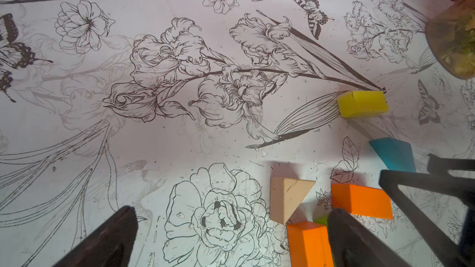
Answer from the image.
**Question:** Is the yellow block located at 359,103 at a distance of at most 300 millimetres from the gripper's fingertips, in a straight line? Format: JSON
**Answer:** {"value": true}

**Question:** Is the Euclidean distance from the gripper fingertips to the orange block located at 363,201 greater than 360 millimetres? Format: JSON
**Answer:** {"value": false}

